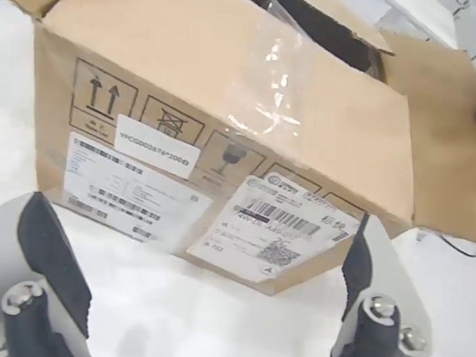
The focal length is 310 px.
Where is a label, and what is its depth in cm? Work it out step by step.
Pixel: (138, 140)
Opposite edges: (116, 131), (194, 164)
Apparent size = sqrt((194 - 116)^2 + (164 - 131)^2) = 85 px
Physical size ≈ 5.0 cm
Depth = focal length * physical size / apparent size = 310 * 5.0 / 85 = 18.2 cm
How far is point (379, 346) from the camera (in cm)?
7.6
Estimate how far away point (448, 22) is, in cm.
151.1
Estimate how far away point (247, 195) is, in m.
0.201
